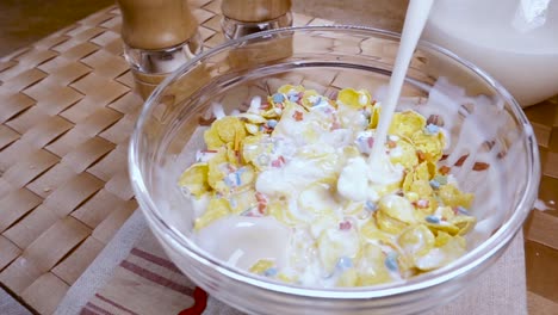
For the clear glass bowl rim at (364,290) and pixel (296,229), which is farther from the camera?
Answer: Pixel (296,229).
Camera-to-pixel (240,216) range?
Answer: Approx. 43.2cm.
Any idea how far pixel (255,191) is from the clear glass bowl rim at (364,290)?
Answer: Approx. 10.9cm.
How much distance separates the camera from pixel (255,191)?
Answer: Approx. 45.0cm.
